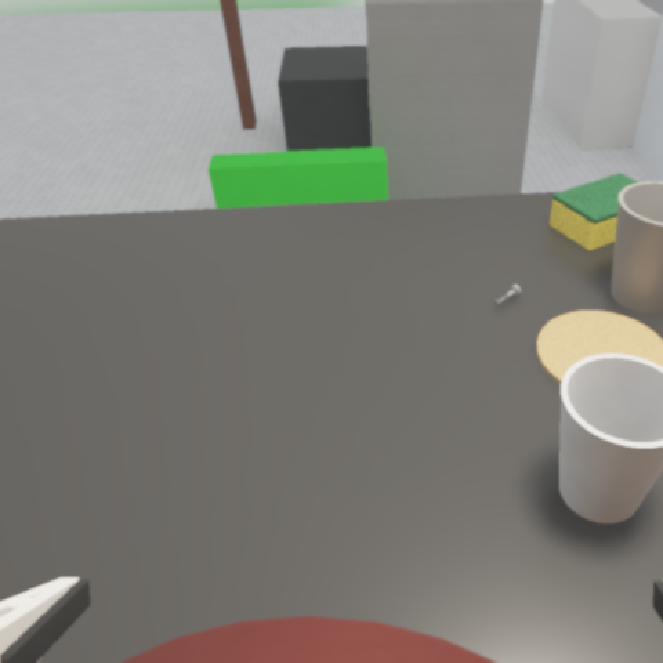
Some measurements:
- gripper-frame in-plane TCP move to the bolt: right 3.3 inches / up 1.2 inches
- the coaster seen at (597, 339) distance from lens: 18.8 inches
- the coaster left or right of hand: right
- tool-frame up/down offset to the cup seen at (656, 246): up 2.7 inches
